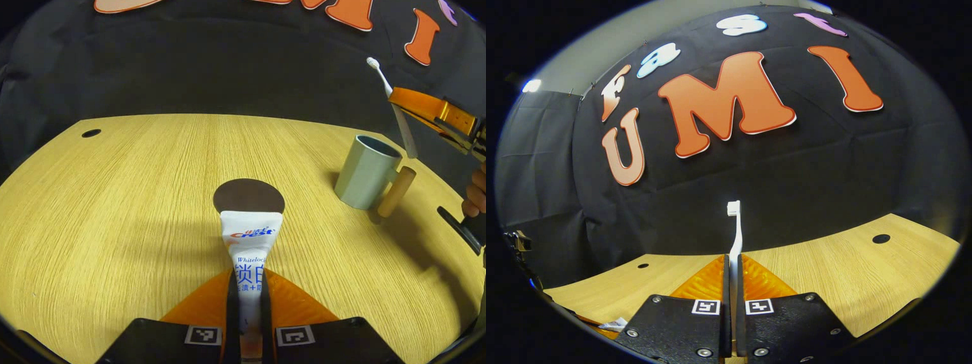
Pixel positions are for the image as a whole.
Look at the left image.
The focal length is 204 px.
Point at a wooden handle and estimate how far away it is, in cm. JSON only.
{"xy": [397, 191], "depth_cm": 21.4}
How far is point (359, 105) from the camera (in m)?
0.61
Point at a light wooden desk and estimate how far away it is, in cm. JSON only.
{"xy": [107, 218], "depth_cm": 20.5}
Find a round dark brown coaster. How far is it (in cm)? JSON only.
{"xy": [247, 194], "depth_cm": 27.4}
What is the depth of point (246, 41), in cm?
41.9
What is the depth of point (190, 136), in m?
0.41
